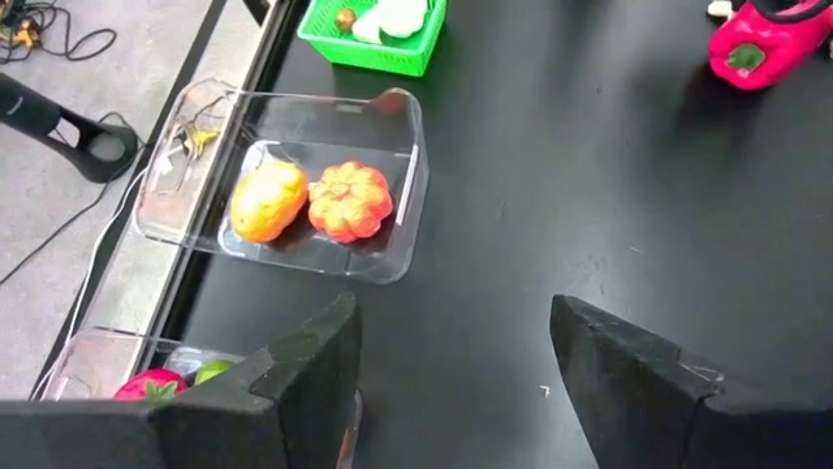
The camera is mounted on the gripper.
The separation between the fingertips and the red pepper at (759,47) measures 43.4 cm.
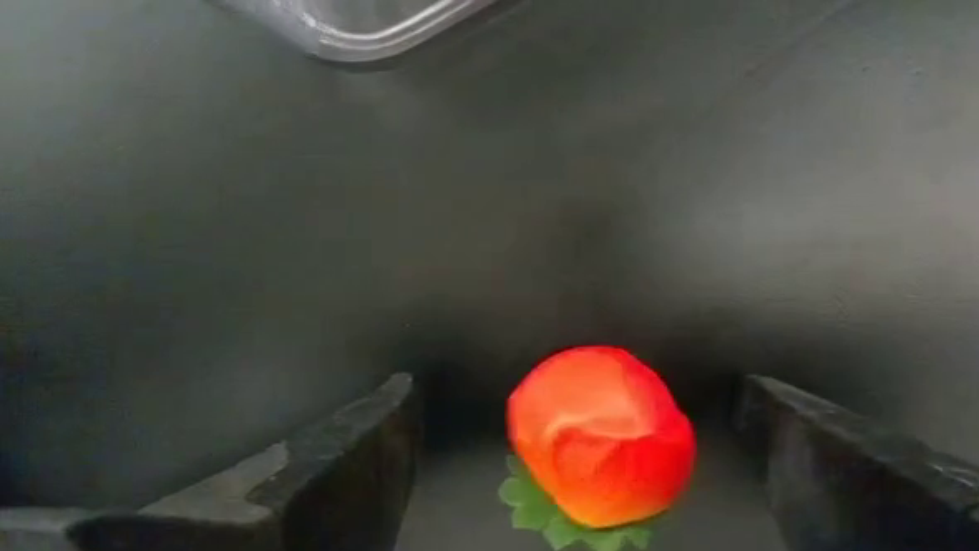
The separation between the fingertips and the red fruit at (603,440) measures 2.6 cm.
